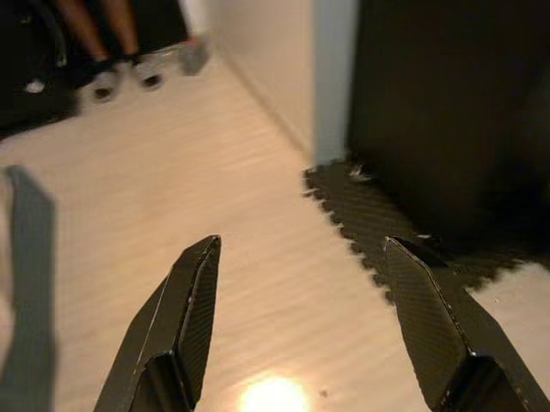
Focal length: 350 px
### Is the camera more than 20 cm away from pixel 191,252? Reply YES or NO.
NO

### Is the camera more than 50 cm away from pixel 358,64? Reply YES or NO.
YES

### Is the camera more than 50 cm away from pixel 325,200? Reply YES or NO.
YES

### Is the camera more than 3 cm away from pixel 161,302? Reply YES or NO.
YES

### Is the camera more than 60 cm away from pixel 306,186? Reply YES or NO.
YES

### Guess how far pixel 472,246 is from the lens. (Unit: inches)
34.9

